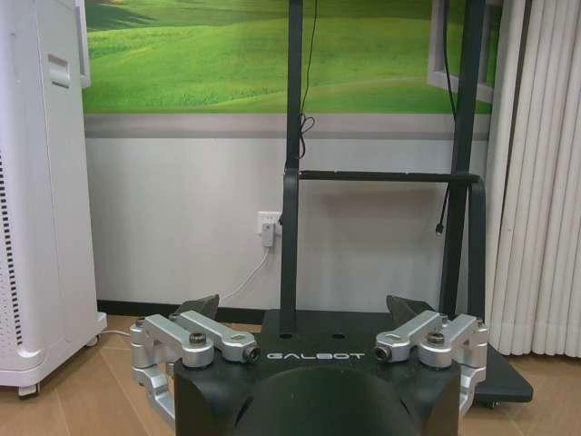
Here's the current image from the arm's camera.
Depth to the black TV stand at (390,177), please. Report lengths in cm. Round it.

About 92 centimetres

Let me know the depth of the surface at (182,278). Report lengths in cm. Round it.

About 136 centimetres

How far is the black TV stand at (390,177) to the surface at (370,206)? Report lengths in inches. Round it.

About 13 inches

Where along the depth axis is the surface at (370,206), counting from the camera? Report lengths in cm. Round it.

About 124 centimetres

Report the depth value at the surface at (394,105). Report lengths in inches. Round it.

About 46 inches

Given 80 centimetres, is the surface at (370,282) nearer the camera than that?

No

